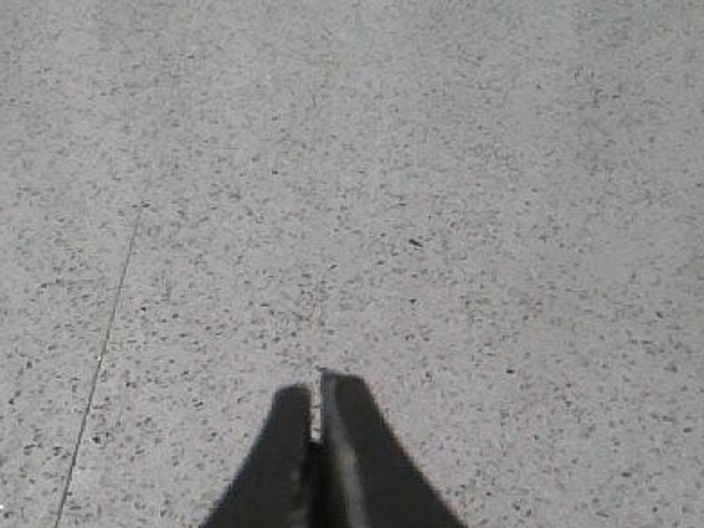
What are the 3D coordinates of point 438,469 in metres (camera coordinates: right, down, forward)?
(0.029, 0.069, 0.307)

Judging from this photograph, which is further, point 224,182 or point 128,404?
point 224,182

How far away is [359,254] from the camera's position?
14.85 inches

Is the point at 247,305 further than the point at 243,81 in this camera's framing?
No

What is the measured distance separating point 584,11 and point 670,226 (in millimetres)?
181

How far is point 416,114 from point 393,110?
0.040 ft

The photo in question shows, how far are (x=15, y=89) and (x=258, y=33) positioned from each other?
138 millimetres

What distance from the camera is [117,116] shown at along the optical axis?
44.3 cm

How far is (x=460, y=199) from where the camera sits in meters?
0.402

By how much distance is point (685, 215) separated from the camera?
0.396 metres

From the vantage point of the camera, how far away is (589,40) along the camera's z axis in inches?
19.51

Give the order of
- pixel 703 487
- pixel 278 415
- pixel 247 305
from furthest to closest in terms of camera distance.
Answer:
1. pixel 247 305
2. pixel 703 487
3. pixel 278 415

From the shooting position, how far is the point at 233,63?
1.568 ft

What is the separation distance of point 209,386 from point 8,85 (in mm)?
233

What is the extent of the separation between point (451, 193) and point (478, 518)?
0.517 feet

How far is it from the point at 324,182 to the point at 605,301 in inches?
5.26

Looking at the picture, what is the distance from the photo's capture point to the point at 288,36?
0.497 metres

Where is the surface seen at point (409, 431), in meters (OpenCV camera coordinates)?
(0.020, 0.058, 0.317)

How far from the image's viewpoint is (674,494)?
0.996 ft

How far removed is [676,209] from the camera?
0.399m

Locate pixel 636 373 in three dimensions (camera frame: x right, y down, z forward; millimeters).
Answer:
(104, 40, 337)

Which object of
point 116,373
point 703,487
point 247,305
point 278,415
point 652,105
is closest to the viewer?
point 278,415

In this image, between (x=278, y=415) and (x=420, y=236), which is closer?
(x=278, y=415)
